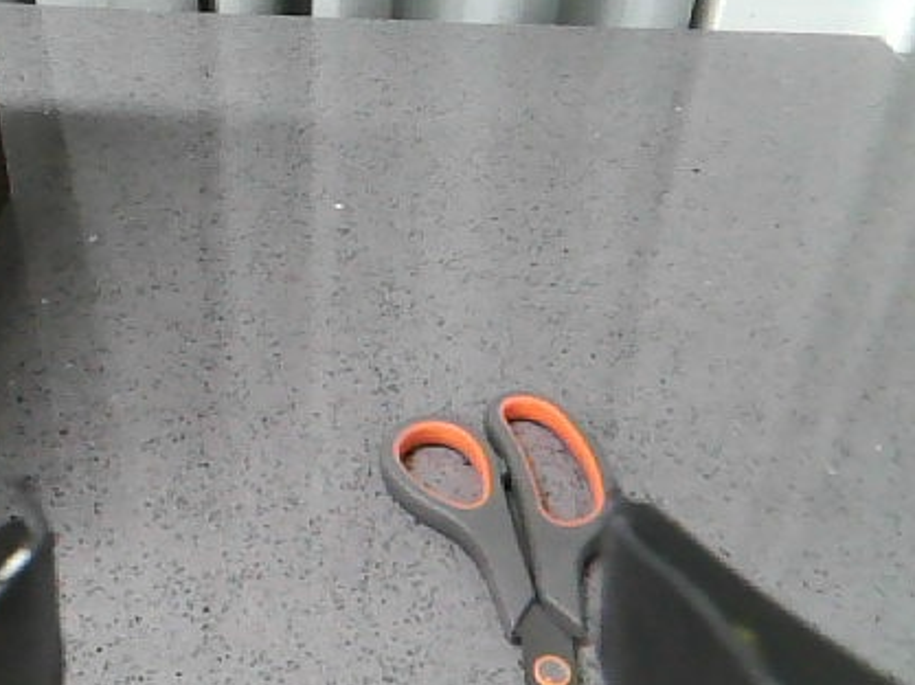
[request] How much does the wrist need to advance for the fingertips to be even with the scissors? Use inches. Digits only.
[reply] 7.7
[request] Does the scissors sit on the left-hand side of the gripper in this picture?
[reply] No
